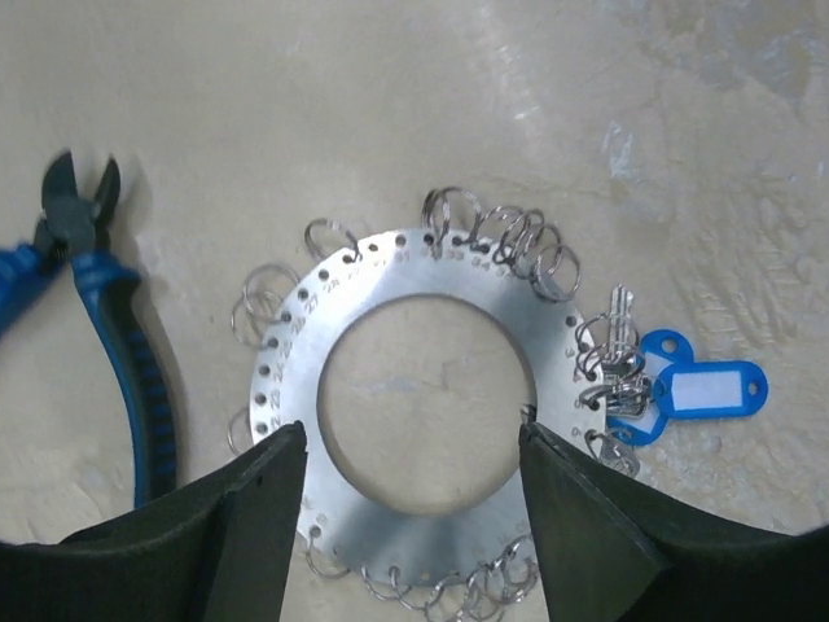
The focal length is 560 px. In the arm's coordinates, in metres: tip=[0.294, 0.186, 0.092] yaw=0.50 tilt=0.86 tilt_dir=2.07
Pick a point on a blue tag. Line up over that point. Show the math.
Blue tag: at (709, 389)
Where the gripper would land: (414, 393)
Gap right in the picture ≈ 0.116 m
Gap up in the picture ≈ 0.002 m
Picture right, in the arm's axes = (cos(yaw), sin(yaw)) = (cos(0.50), sin(0.50)) = (0.878, 0.479)
Picture up, in the arm's axes = (-sin(yaw), cos(yaw)) = (-0.479, 0.878)
Move = gap right · picture right + gap up · picture up = 0.116 · (0.878, 0.479) + 0.002 · (-0.479, 0.878) = (0.101, 0.057) m
Goal = tip + move = (0.294, 0.186) + (0.101, 0.057) = (0.395, 0.243) m
Length of the move = √(0.101² + 0.057²) = 0.116 m
Lined up to begin with (within 0.02 m)? 0.116 ≥ 0.02, so no
